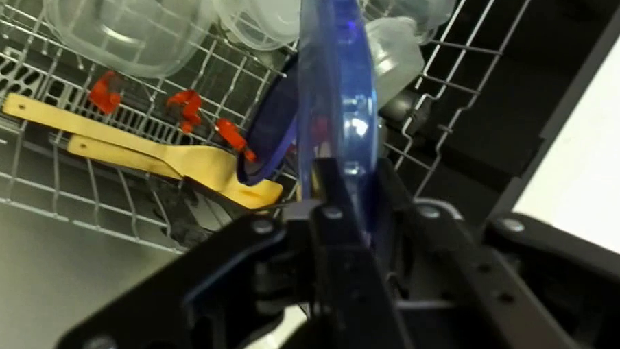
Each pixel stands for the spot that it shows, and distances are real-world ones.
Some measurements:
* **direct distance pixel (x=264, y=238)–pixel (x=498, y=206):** 17.5 inches.
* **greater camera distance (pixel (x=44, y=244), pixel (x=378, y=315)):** Pixel (x=44, y=244).
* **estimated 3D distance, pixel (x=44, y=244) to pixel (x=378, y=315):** 25.3 inches.
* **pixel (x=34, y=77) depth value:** 22.4 inches.
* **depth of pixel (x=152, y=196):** 23.9 inches.
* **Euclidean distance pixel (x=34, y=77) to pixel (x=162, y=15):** 7.5 inches.
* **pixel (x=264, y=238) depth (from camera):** 4.6 inches.
